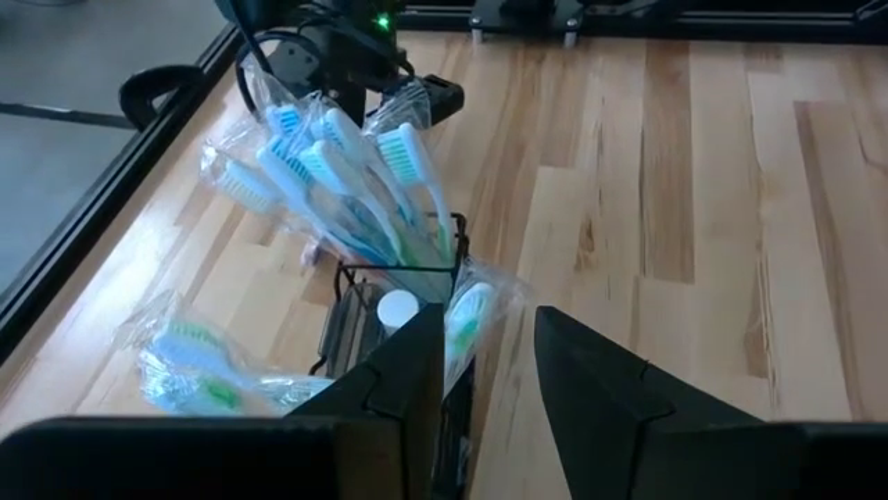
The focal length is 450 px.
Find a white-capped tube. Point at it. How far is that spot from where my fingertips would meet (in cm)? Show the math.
Where the fingertips would meet: pixel (488, 332), depth ≈ 11.0 cm
White-capped tube: pixel (398, 310), depth ≈ 24.4 cm
Forward = object depth - fingertip depth = 24.4 - 11.0 = 13.4 cm
Right of the fingertips ≈ -3.6 cm
Down from the fingertips ≈ 1.1 cm
Distance = sqrt(forward^2 + right^2 + down^2) = sqrt(13.4^2 + (-3.6)^2 + 1.1^2) = 13.9 cm
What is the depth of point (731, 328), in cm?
31.5
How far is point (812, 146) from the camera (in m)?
0.387
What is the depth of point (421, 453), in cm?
7.3
